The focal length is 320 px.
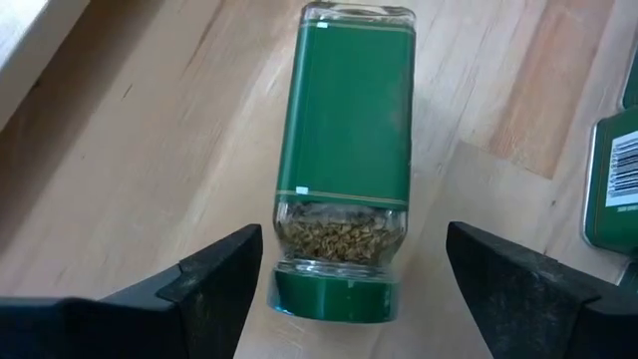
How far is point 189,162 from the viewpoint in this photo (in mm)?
139

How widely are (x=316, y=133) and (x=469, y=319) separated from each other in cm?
9.6

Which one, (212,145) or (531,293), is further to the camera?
(212,145)

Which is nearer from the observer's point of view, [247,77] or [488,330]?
[488,330]

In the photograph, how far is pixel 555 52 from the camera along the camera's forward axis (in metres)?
0.140

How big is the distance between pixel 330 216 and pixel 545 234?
0.098m

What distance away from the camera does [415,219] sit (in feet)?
0.432

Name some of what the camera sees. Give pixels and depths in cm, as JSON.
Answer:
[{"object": "green-lidded jar", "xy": [343, 171], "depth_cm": 8.7}, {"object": "desk", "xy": [131, 150], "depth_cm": 14.2}]

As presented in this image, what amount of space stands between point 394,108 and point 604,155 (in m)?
0.101

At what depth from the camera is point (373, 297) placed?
0.278 ft

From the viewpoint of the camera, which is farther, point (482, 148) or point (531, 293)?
point (482, 148)

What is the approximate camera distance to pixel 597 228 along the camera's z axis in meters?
0.124

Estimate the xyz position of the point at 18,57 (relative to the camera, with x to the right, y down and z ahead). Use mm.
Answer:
(-114, -47, 121)

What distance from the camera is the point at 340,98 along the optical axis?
0.091 m

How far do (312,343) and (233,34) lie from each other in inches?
5.44

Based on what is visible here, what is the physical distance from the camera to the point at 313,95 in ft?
0.301

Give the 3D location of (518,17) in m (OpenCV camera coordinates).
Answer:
(0.089, -0.074, 0.143)

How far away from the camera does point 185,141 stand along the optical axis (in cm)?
14.1
